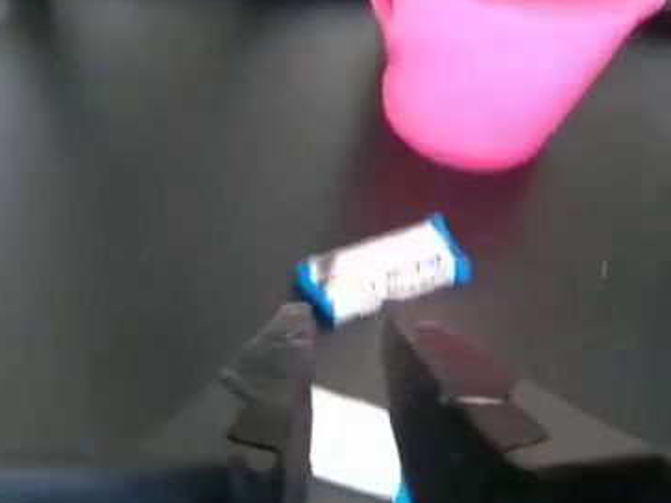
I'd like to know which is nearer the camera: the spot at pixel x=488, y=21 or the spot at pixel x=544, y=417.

the spot at pixel x=544, y=417

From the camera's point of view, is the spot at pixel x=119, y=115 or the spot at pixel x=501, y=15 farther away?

the spot at pixel x=119, y=115

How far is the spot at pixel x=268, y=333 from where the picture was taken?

roughly 3.5 inches

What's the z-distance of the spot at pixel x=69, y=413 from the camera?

roughly 10.3 inches

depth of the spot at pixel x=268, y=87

roughly 15.6 inches

